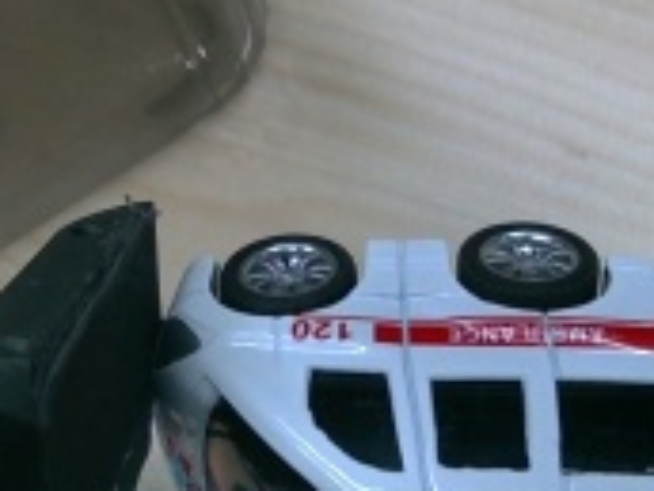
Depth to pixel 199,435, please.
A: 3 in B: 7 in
A
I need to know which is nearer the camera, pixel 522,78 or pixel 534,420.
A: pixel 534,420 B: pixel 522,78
A
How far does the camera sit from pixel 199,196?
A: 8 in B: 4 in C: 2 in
A
